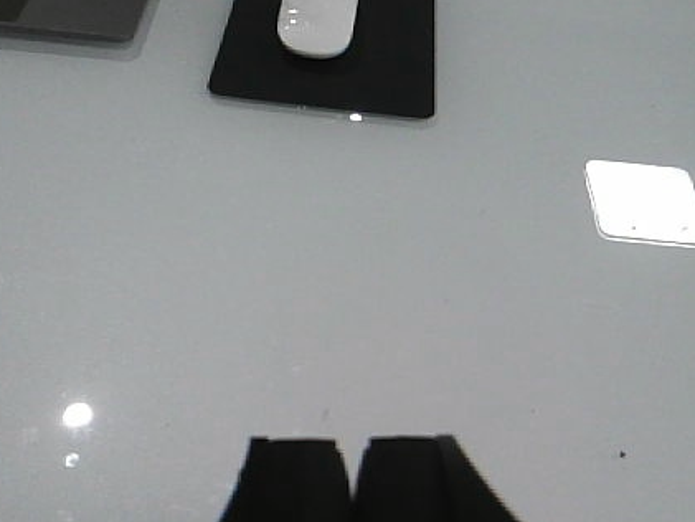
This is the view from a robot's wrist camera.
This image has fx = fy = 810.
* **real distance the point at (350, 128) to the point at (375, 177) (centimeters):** 5
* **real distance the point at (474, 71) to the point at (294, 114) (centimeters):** 15
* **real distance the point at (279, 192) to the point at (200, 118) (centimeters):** 9
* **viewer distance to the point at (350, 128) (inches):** 22
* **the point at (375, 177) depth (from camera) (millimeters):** 535
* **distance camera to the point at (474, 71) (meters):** 0.63
